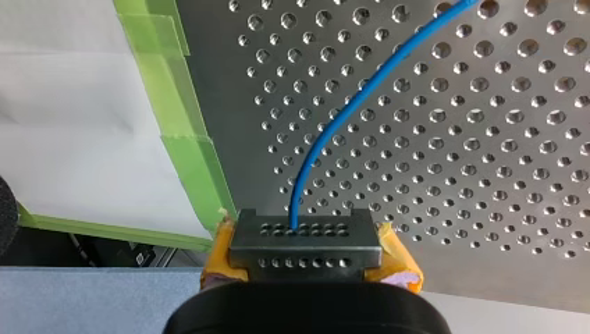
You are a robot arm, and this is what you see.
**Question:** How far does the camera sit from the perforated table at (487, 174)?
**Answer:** roughly 262 millimeters

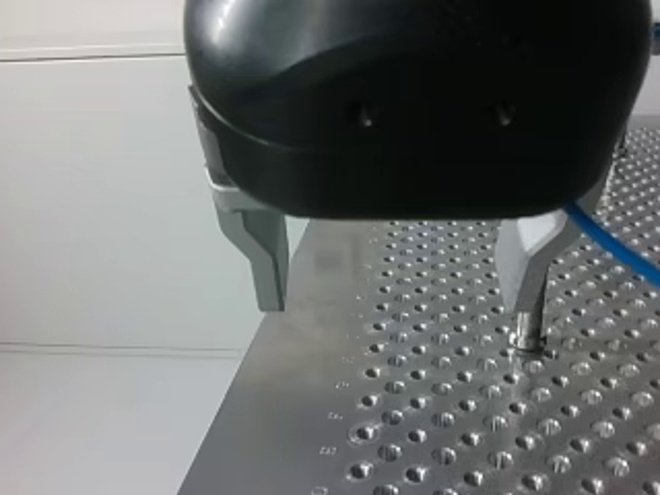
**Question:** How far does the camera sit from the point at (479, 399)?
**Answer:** roughly 256 millimeters

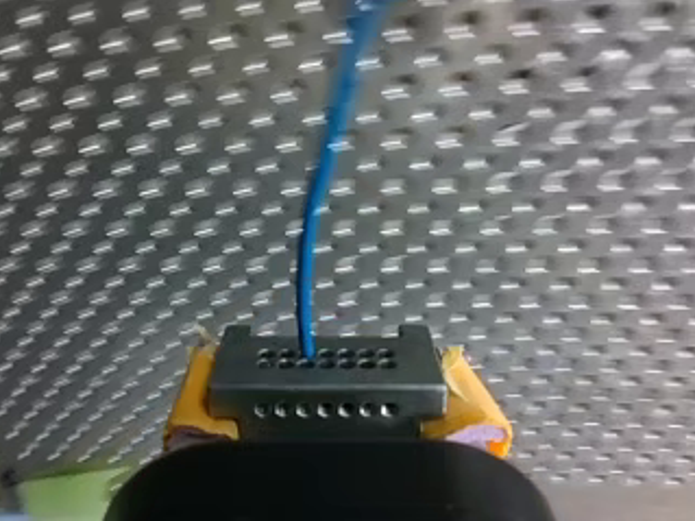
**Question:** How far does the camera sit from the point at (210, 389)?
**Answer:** roughly 112 millimeters

